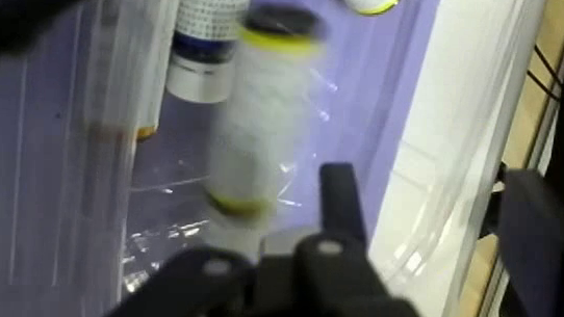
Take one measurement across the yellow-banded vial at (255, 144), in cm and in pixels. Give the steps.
True span ≈ 8.2 cm
Opposite edges: (235, 220), (292, 6)
Span in the image = sqrt((292 - 235)^2 + (220 - 6)^2) = 221 px
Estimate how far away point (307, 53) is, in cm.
24.4
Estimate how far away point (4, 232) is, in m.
0.23
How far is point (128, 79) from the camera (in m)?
0.21
